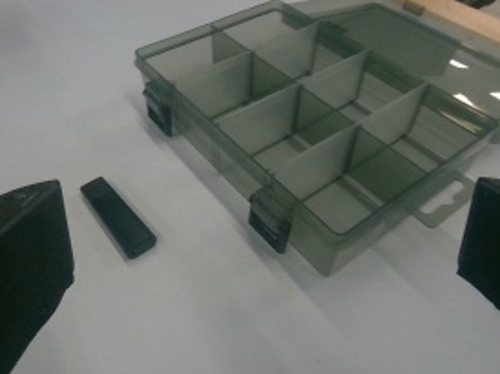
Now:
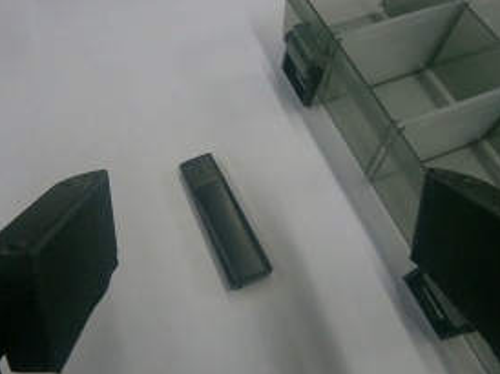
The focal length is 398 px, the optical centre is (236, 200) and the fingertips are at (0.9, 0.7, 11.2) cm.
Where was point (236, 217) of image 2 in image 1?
[126, 212]
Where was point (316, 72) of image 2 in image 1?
[166, 109]
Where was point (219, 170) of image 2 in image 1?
[110, 186]
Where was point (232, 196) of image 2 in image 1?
[122, 200]
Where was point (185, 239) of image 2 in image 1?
[90, 237]
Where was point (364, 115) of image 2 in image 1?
[208, 136]
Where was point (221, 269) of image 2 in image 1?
[120, 248]
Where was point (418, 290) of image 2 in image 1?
[258, 226]
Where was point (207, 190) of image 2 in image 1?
[102, 200]
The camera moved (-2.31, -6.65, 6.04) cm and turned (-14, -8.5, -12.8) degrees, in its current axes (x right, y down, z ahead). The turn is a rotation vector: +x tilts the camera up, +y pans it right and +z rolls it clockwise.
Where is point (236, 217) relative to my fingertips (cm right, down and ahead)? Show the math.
Match in image 1: (126, 212)
Lens distortion: small
With the camera's turn undone = (126, 212) rotated by (14, 8.5, 12.8) degrees = (196, 97)
Parallax in y = 97 - 217 = -120 px
Pixels from centre = 97 - 200 = -103 px
Depth = (focal length * move down - pixels from centre * move ahead) / parallax = (398 * (-6.65) - (-103) * 6.04) / (-120) = (-2646.7 - (-622.12)) / (-120) = -2024.58 / (-120) = 16.9 cm
Right of the camera = (x - centre x) * depth / focal length = (236 - 236) * 16.9 / 398 = 0.0 cm
Down from the camera = (y - centre y) * depth / focal length = (217 - 200) * 16.9 / 398 = 0.7 cm
Offset = (right, down, depth) - fingertips = (0.0, 0.7, 16.9) - (0.9, 0.7, 11.2) = (-0.9, 0.0, 5.7) cm
Would the fingertips close on that exact spot? no
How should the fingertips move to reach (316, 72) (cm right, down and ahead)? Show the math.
Match in image 1: (166, 109)
Lens distortion: small
With the camera's turn undone = (166, 109) rotated by (14, 8.5, 12.8) degrees = (257, -7)
Parallax in y = -7 - 72 = -79 px
Pixels from centre = -7 - 200 = -207 px
Depth = (focal length * move down - pixels from centre * move ahead) / parallax = (398 * (-6.65) - (-207) * 6.04) / (-79) = (-2646.7 - (-1250.28)) / (-79) = -1396.42 / (-79) = 17.7 cm
Right of the camera = (x - centre x) * depth / focal length = (316 - 236) * 17.7 / 398 = 3.6 cm
Down from the camera = (y - centre y) * depth / focal length = (72 - 200) * 17.7 / 398 = -5.7 cm
Offset = (right, down, depth) - fingertips = (3.6, -5.7, 17.7) - (0.9, 0.7, 11.2) = (2.7, -6.4, 6.5) cm
Would the fingertips close on that exact spot? no
